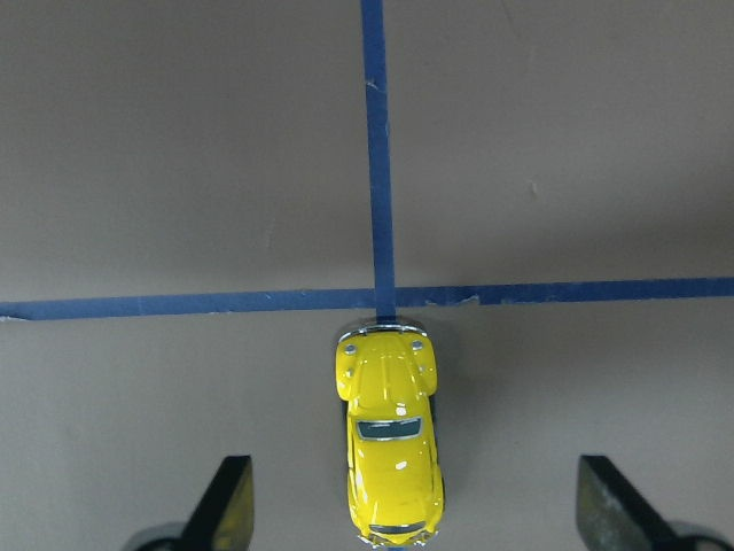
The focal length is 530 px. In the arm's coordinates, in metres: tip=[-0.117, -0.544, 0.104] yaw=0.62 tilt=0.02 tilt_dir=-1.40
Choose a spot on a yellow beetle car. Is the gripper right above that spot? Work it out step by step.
Yellow beetle car: pixel (385, 361)
Where the gripper would land: (401, 385)
Offset right in the image ~ -0.007 m
Offset up in the image ~ 0.010 m
Image right, in the arm's axes = (cos(yaw), sin(yaw)) = (cos(0.62), sin(0.62)) = (0.814, 0.581)
Image up, in the arm's axes = (-sin(yaw), cos(yaw)) = (-0.581, 0.814)
Move = offset right * image right + offset up * image up = -0.007 * (0.814, 0.581) + 0.010 * (-0.581, 0.814) = (-0.012, 0.004) m
Target = tip + move = (-0.117, -0.544) + (-0.012, 0.004) = (-0.129, -0.540) m
Distance to move = sqrt((-0.012)**2 + 0.004**2) = 0.013 m
Lined up (within 0.02 m)? 0.013 < 0.02, so yes
